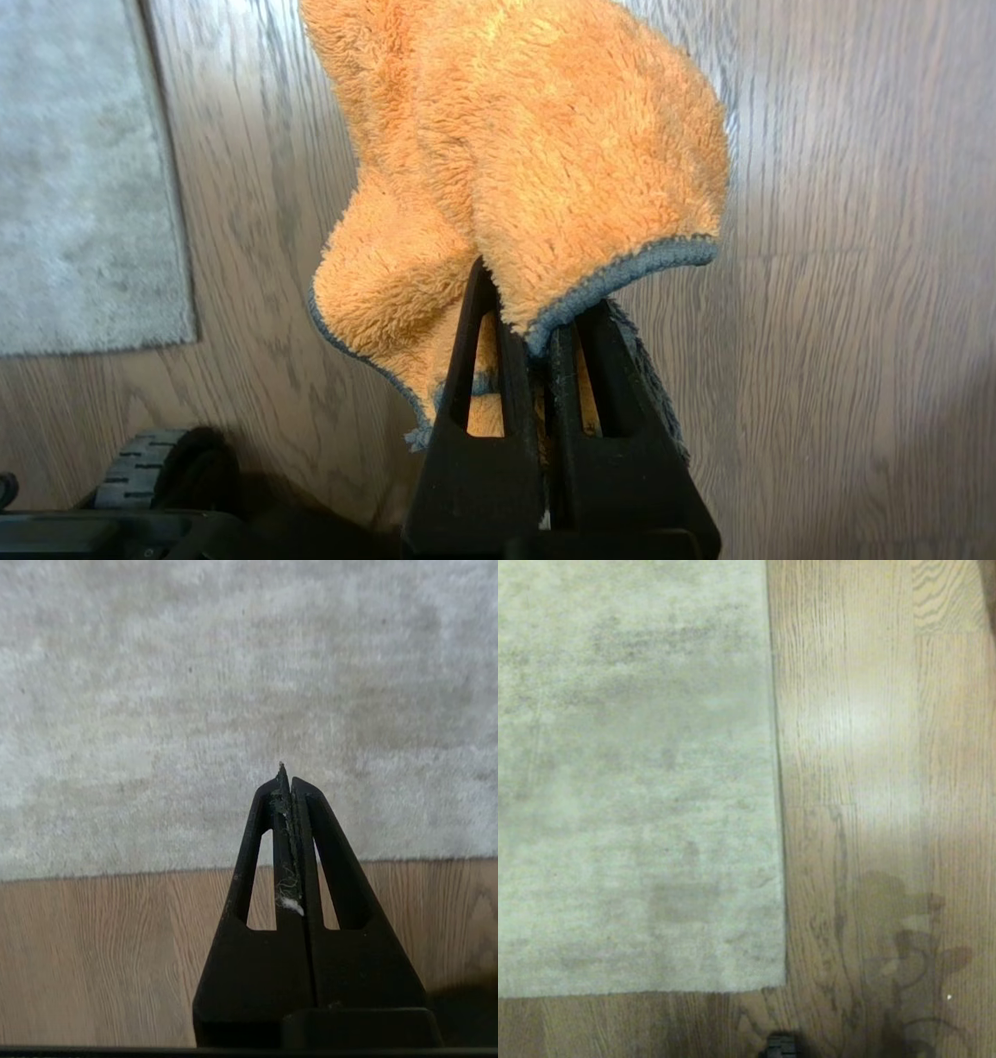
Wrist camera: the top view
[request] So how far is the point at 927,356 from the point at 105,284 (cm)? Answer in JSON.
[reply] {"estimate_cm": 81.5}
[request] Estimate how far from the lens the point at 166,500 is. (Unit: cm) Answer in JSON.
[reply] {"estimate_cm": 45.9}
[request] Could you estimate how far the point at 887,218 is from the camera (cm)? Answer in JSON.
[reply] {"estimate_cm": 53.0}
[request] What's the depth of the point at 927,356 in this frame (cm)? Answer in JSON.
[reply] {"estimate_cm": 55.8}
